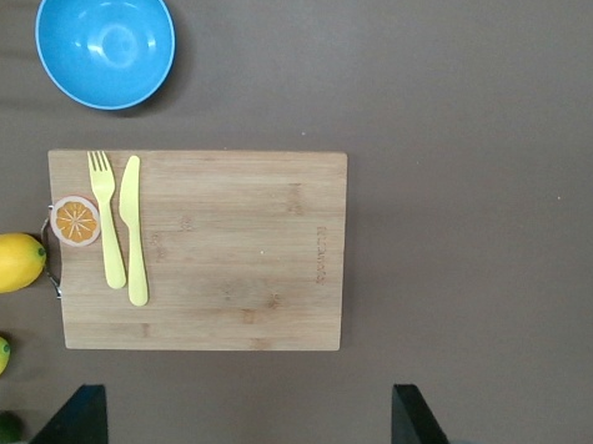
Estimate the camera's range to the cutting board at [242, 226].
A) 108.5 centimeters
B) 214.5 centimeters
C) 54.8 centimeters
C)
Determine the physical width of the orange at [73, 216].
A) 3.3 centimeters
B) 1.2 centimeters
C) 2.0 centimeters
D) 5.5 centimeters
D)
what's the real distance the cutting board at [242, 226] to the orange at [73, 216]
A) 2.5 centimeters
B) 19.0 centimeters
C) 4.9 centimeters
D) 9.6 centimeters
B)
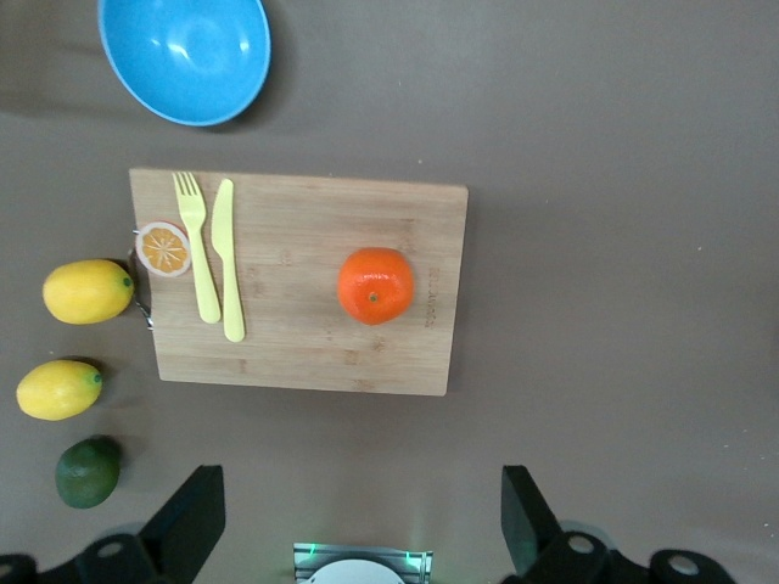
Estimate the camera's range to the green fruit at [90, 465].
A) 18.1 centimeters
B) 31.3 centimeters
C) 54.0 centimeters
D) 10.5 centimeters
C)
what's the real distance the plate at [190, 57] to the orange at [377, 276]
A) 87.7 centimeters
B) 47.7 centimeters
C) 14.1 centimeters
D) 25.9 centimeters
D)
